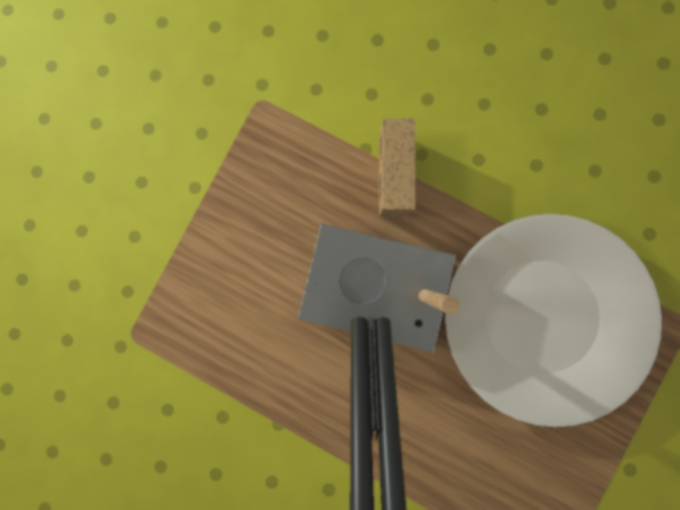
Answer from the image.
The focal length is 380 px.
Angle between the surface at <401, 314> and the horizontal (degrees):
0°
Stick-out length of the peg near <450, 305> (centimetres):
6.8 centimetres
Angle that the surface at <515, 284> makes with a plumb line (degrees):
90°
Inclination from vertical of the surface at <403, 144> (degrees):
90°
